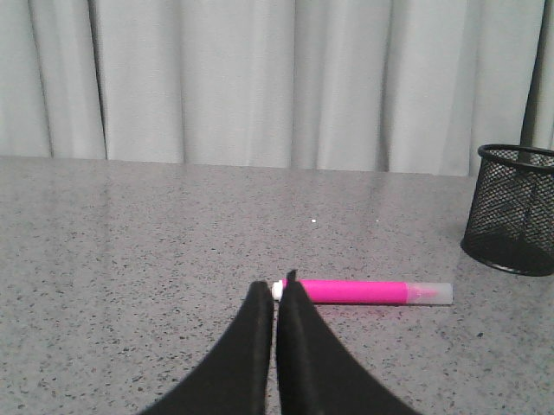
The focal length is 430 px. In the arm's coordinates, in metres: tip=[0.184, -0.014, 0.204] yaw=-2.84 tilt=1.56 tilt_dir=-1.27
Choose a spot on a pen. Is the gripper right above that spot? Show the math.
Pen: pixel (364, 291)
Spot straight below the gripper: below the picture
Gap right in the picture ~ 0.068 m
Gap up in the picture ~ 0.163 m
Picture right, in the arm's axes = (cos(yaw), sin(yaw)) = (cos(-2.84), sin(-2.84)) = (-0.955, -0.297)
Picture up, in the arm's axes = (-sin(yaw), cos(yaw)) = (0.297, -0.955)
Move = gap right * picture right + gap up * picture up = 0.068 * (-0.955, -0.297) + 0.163 * (0.297, -0.955) = (-0.017, -0.176) m
Target = tip + move = (0.184, -0.014) + (-0.017, -0.176) = (0.167, -0.190) m
Length of the move = sqrt((-0.017)**2 + (-0.176)**2) = 0.177 m
Lined up (within 0.02 m)? 0.177 >= 0.02, so no
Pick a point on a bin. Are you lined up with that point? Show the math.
Bin: pixel (512, 210)
Spot straight below the gripper: below the picture
Gap right in the picture ~ 0.203 m
Gap up in the picture ~ 0.234 m
Picture right, in the arm's axes = (cos(yaw), sin(yaw)) = (cos(-2.84), sin(-2.84)) = (-0.955, -0.297)
Picture up, in the arm's axes = (-sin(yaw), cos(yaw)) = (0.297, -0.955)
Move = gap right * picture right + gap up * picture up = 0.203 * (-0.955, -0.297) + 0.234 * (0.297, -0.955) = (-0.124, -0.284) m
Target = tip + move = (0.184, -0.014) + (-0.124, -0.284) = (0.060, -0.298) m
Length of the move = sqrt((-0.124)**2 + (-0.284)**2) = 0.310 m
Lined up (within 0.02 m)? 0.310 >= 0.02, so no
